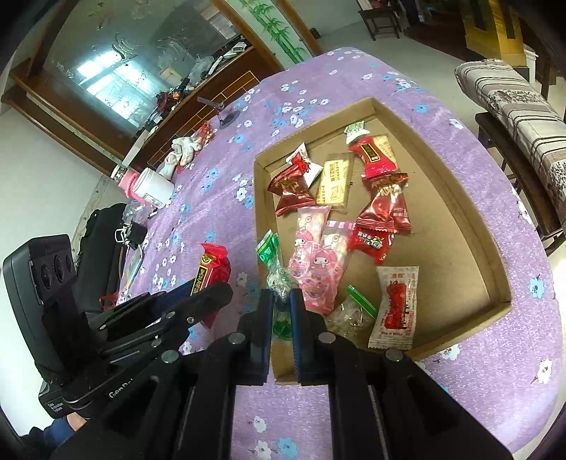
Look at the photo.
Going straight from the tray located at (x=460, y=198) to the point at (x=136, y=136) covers 188.0 cm.
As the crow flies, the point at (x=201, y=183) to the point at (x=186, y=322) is 40.4 cm.
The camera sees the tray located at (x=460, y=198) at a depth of 14.1 cm.
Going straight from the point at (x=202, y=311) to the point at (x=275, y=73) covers 127.6 cm.
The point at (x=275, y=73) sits 96.0 cm from the camera.
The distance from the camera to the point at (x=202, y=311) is 13.1 cm.
